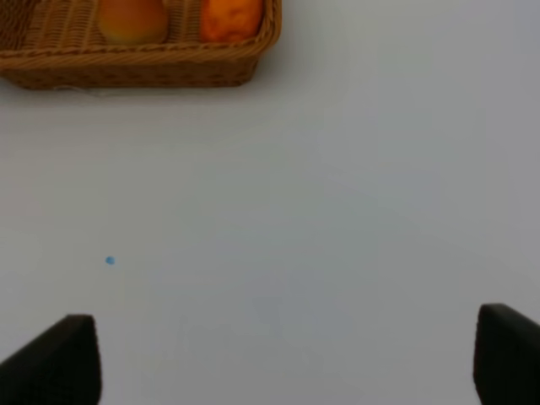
The range from the camera to point (x=415, y=253) is 40 cm.
Point (x=122, y=93) sits 50 cm from the camera.
Looking through the camera, point (x=377, y=309) is about 37 cm away.
